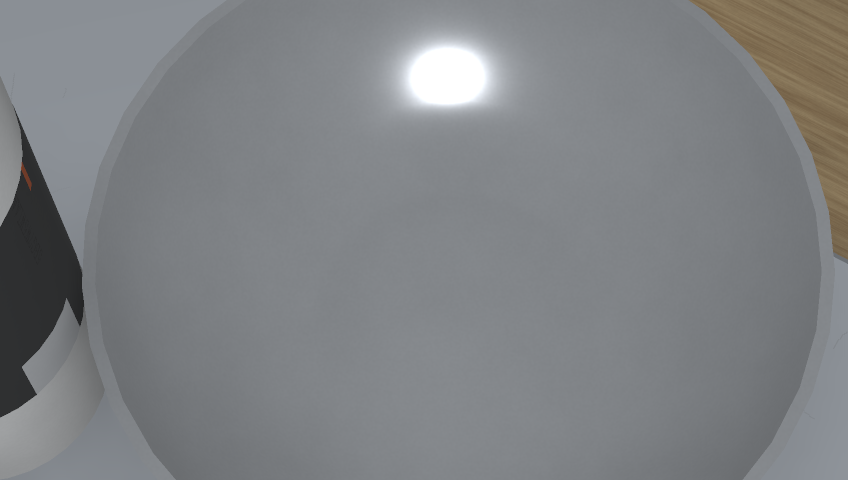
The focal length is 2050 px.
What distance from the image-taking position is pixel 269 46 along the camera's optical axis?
1.643ft

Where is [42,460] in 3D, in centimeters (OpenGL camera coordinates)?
(-9.2, -5.3, -49.2)

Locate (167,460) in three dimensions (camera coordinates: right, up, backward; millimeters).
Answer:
(-56, -48, -449)

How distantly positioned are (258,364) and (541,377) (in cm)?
6.9

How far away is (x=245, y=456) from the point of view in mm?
476

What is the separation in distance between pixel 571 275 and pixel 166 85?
4.34 inches

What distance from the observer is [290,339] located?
502 millimetres

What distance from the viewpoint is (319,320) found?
50.4 centimetres

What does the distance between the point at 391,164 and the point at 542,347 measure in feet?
0.202

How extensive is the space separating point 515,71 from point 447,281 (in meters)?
0.056

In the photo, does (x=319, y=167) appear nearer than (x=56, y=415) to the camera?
No

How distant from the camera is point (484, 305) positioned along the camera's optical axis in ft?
1.659

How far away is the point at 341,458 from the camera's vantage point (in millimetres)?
489

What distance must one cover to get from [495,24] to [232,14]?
0.067m

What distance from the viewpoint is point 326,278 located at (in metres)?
0.509

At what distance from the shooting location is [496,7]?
1.667ft

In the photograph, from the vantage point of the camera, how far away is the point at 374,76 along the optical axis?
0.515 metres

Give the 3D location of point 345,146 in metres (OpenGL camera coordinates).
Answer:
(-0.020, 0.024, -0.517)

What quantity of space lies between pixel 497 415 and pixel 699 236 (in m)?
0.066
